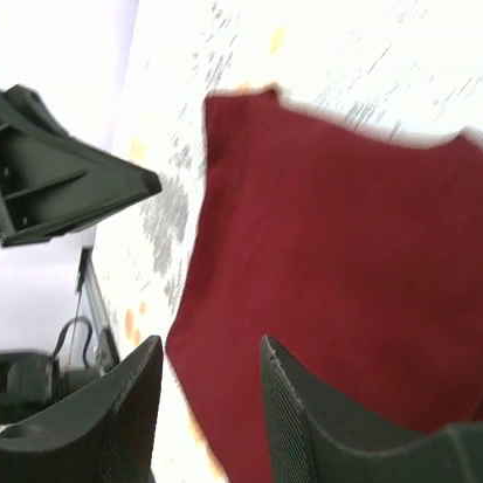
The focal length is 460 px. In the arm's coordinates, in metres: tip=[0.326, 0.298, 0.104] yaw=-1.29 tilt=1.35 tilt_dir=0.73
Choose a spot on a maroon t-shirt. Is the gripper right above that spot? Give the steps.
Maroon t-shirt: pixel (420, 275)
Where the gripper would land: (366, 350)
Gap right in the picture ≈ 0.025 m
Gap up in the picture ≈ 0.025 m
Picture right, in the arm's axes = (cos(yaw), sin(yaw)) = (cos(-1.29), sin(-1.29)) = (0.277, -0.961)
Picture up, in the arm's axes = (-sin(yaw), cos(yaw)) = (0.961, 0.277)
Move = gap right × picture right + gap up × picture up = 0.025 × (0.277, -0.961) + 0.025 × (0.961, 0.277) = (0.031, -0.017) m
Target = tip + move = (0.326, 0.298) + (0.031, -0.017) = (0.357, 0.281) m
Length of the move = √(0.031² + (-0.017)²) = 0.035 m
Lined up (within 0.02 m)? 0.035 ≥ 0.02, so no
